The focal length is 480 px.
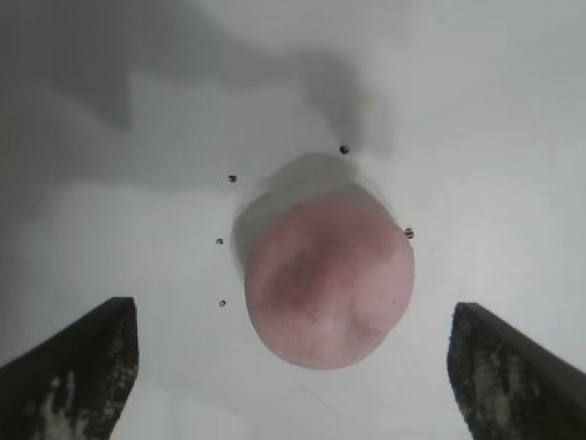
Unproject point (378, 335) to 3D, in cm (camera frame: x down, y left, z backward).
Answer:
(4.2, -3.1, -17.5)

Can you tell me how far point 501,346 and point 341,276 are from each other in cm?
6.9

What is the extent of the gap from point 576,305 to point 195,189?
0.165 metres

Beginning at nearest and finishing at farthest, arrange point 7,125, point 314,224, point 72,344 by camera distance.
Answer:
point 72,344, point 314,224, point 7,125

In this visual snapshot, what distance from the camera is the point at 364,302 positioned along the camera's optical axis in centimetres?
16.4

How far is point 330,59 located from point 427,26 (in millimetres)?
39

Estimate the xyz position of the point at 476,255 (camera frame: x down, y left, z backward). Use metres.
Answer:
(0.015, -0.076, -0.199)

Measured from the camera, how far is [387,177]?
7.65 inches

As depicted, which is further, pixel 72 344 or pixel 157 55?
pixel 157 55

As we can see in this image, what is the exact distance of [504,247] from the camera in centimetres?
19.7

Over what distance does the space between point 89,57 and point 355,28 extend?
106 mm

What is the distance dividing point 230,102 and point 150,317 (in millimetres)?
100

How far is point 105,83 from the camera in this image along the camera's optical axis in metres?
0.194

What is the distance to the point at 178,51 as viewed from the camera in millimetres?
190

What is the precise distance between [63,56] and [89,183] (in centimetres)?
5.2

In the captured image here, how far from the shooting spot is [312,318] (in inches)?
6.27

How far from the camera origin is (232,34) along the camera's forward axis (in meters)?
0.187

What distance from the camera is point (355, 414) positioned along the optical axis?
0.714ft

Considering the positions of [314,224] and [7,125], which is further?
[7,125]

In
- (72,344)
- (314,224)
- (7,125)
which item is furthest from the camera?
(7,125)

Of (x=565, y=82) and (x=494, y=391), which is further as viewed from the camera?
(x=565, y=82)

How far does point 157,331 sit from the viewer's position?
0.705 ft

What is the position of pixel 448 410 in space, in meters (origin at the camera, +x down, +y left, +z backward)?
(0.084, -0.068, -0.214)
